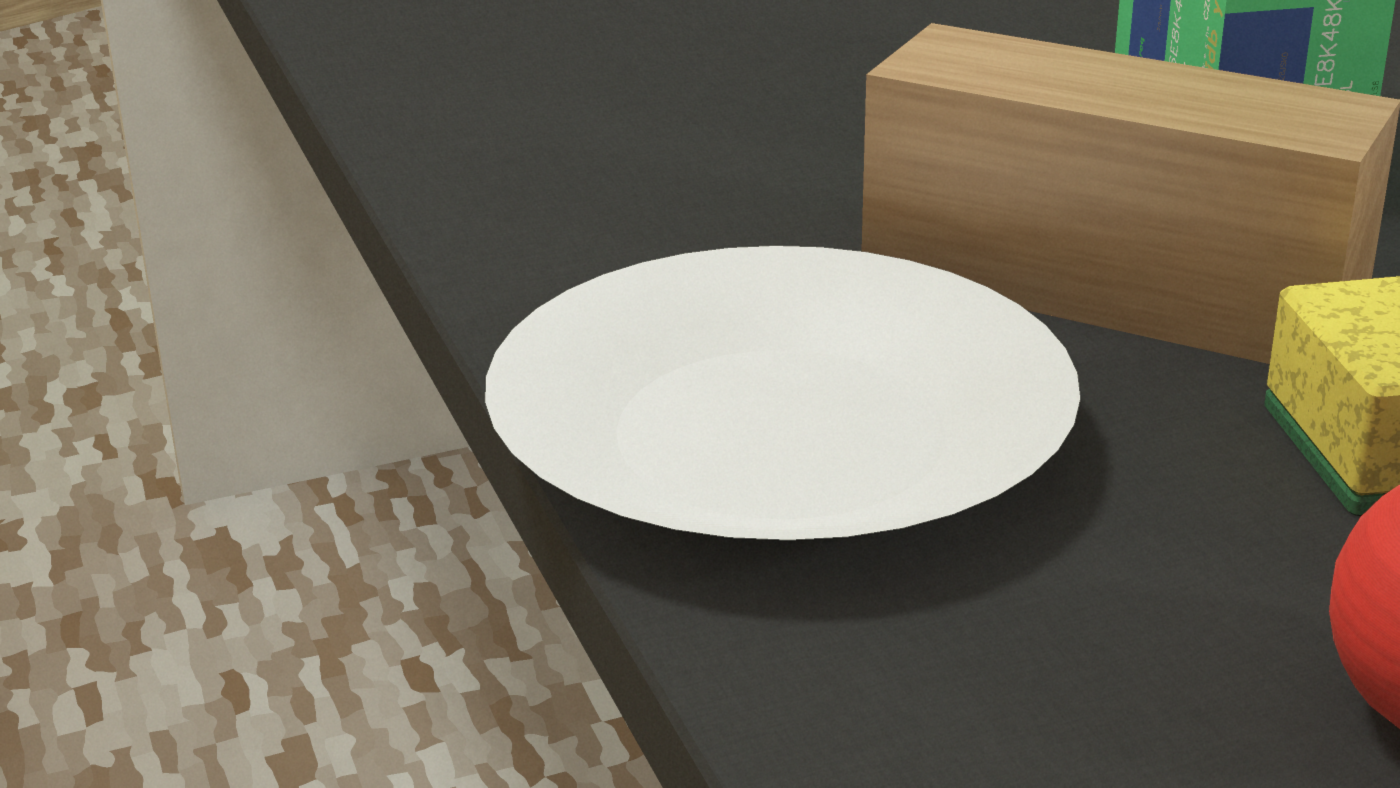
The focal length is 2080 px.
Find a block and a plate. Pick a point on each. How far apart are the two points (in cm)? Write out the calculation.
Block: pixel (1121, 183), depth ~ 63.8 cm
Plate: pixel (782, 392), depth ~ 62.3 cm
Gap in the image plane ~ 12.3 cm
Depth gap = 63.8 - 62.3 = 1.5 cm
Total distance = sqrt(gap in the image plane**2 + depth gap**2) = sqrt(12.3**2 + 1.5**2) = 12.4 cm
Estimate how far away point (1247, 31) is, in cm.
69.5
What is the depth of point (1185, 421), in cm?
61.3
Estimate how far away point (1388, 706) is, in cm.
46.6
